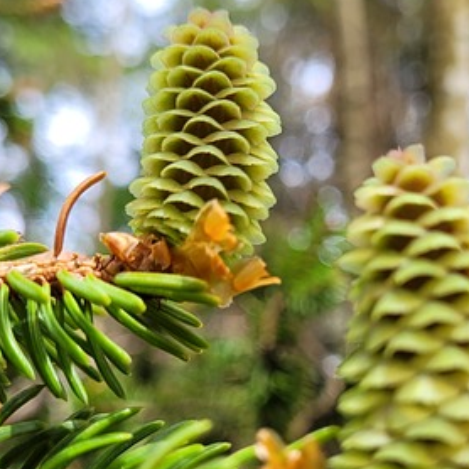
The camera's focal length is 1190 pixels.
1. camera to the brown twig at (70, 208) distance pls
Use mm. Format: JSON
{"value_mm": 146}
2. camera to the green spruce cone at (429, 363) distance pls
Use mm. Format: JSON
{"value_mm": 117}
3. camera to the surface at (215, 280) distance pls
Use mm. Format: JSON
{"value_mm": 134}
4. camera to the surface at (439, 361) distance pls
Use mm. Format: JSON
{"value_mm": 116}
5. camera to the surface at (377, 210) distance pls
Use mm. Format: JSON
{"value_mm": 123}
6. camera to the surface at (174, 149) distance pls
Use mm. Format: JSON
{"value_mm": 135}
